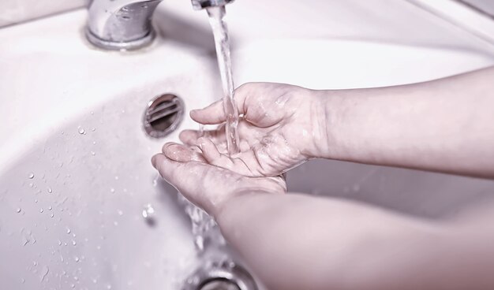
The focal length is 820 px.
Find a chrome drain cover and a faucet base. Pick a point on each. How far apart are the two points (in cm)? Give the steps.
Chrome drain cover: at (163, 115), depth ≈ 57.7 cm
Faucet base: at (121, 44), depth ≈ 56.7 cm
Difference across the image ≈ 5.7 cm
Depth difference = 57.7 − 56.7 = 1.0 cm
Straight-line distance = √(difference across the image² + depth difference²) = √(5.7² + 1.0²) = 5.8 cm
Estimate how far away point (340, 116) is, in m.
0.521
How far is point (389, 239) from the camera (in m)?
0.408
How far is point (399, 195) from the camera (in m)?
0.612
